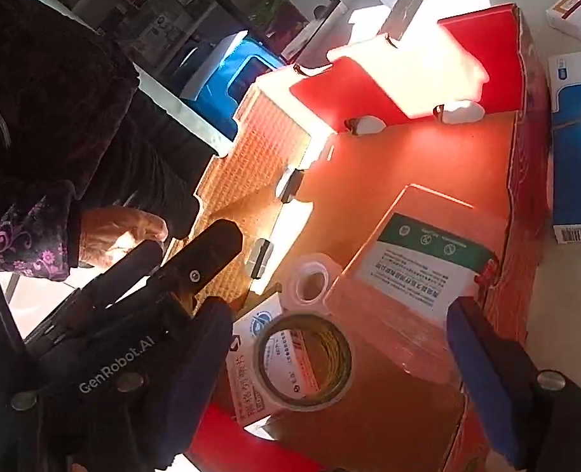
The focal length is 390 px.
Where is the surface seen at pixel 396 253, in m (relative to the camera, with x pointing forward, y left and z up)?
(0.164, -0.046, -0.008)

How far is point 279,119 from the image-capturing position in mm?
325

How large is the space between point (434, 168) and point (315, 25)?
5.032 feet

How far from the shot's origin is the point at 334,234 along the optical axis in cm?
30.0

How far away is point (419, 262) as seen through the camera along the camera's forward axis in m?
0.15

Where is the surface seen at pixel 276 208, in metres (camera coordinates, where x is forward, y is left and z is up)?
(0.335, 0.012, 0.024)

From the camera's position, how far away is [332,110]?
32.4cm

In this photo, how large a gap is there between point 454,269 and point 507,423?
0.278 ft

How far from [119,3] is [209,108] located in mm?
593

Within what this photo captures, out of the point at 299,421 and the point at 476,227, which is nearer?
the point at 476,227

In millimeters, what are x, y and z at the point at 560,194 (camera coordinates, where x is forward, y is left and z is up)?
(170, -141, 19)

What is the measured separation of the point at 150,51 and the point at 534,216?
1412 millimetres

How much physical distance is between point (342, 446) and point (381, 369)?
0.185 ft

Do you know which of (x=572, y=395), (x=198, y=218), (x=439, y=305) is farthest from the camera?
(x=198, y=218)

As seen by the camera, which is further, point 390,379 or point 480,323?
point 390,379

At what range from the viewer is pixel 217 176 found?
293 millimetres

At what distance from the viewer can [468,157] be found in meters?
0.24

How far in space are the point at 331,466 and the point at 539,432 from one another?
19.0 cm

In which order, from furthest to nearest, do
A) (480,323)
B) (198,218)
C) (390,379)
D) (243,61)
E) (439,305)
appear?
(243,61), (198,218), (390,379), (439,305), (480,323)

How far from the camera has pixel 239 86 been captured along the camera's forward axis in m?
1.09

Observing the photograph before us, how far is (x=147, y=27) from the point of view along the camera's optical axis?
120.1 centimetres

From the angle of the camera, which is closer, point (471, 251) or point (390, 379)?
point (471, 251)

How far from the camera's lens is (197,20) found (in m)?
1.27
